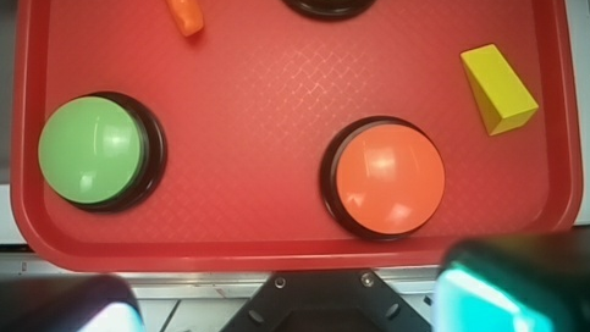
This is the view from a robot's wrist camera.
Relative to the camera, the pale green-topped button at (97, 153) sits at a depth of 26.1 cm.
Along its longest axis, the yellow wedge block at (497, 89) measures 6.9 cm.
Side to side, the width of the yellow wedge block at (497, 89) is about 3.6 cm.
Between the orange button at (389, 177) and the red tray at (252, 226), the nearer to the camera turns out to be the orange button.
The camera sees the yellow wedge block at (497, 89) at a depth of 29.7 cm.
